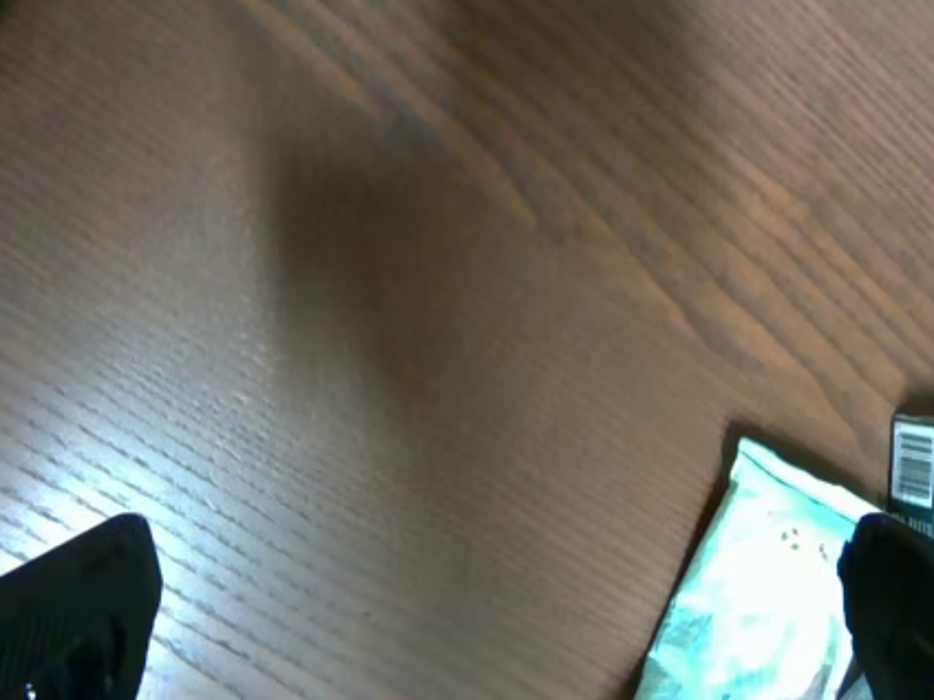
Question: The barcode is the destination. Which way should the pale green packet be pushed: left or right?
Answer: Right.

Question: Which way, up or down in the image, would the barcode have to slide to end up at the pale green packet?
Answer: Down.

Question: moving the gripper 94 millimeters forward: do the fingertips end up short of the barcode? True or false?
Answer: True.

